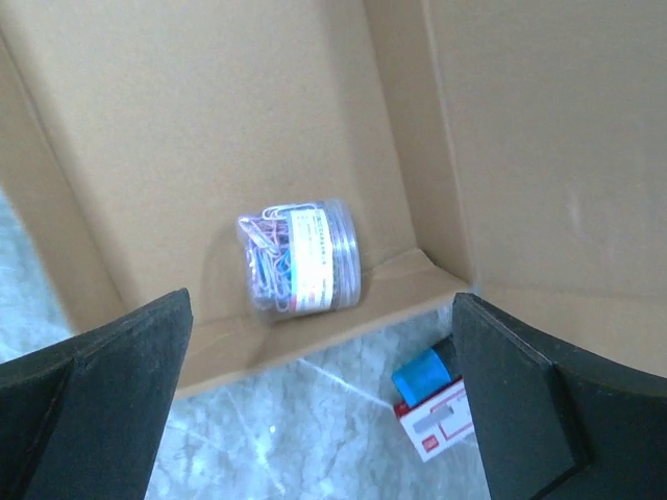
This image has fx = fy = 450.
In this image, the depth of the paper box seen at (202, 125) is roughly 246 mm.
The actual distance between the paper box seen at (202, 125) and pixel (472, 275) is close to 165 mm.
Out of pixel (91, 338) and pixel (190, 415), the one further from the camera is pixel (190, 415).
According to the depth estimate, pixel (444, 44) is 209 mm from the camera.
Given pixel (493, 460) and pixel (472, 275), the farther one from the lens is pixel (472, 275).
